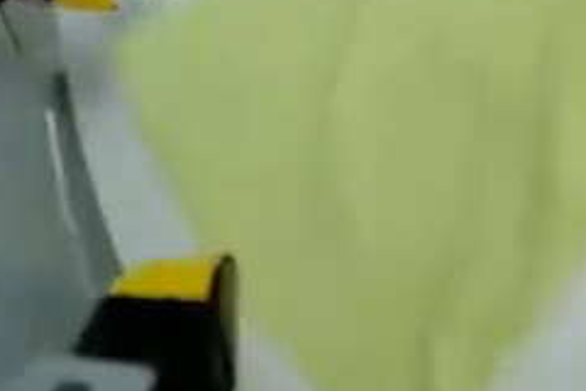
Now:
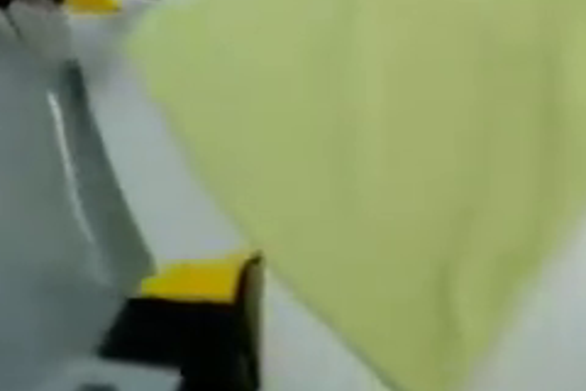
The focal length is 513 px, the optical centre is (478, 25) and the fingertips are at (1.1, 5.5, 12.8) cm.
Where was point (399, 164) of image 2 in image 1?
[382, 210]
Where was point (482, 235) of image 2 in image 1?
[465, 295]
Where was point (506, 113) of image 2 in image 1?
[495, 163]
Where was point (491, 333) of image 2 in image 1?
out of view
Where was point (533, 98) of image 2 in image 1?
[524, 150]
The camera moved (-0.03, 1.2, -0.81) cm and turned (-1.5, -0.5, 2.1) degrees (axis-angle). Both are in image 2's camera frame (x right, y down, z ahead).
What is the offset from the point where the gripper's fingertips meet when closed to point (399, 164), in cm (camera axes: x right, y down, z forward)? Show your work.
In image 1: (382, 210)
Lens distortion: too large to triangulate
Depth by eye ≈ 19.1 cm
Right of the camera ≈ -3.1 cm
Down from the camera ≈ 5.4 cm
Offset = (right, down, depth) - fingertips = (-3.1, 5.4, 19.1) - (1.1, 5.5, 12.8) = (-4.2, -0.1, 6.3) cm
Would the fingertips close on that exact spot? no
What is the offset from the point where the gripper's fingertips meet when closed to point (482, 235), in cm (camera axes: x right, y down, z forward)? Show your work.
In image 1: (465, 295)
Lens distortion: too large to triangulate
Depth by eye ≈ 15.8 cm
Right of the camera ≈ 0.1 cm
Down from the camera ≈ 6.9 cm
Offset = (right, down, depth) - fingertips = (0.1, 6.9, 15.8) - (1.1, 5.5, 12.8) = (-1.0, 1.4, 3.0) cm
Would the fingertips close on that exact spot? no
